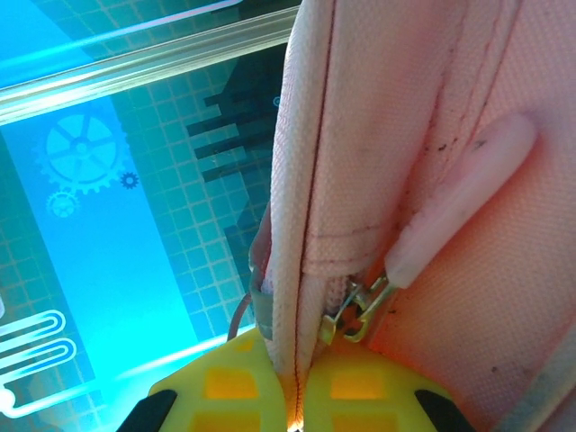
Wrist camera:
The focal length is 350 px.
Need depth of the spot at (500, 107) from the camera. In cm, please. About 6.6 cm.
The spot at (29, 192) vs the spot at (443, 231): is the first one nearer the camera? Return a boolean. False
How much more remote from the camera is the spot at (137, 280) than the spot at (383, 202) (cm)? About 55.3 cm.
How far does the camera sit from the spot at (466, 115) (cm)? About 7.0 cm.
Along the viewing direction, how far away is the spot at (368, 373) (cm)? About 6.9 cm.
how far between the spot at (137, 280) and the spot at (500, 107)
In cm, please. About 65.6 cm.
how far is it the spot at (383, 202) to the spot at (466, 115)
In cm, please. About 2.3 cm.
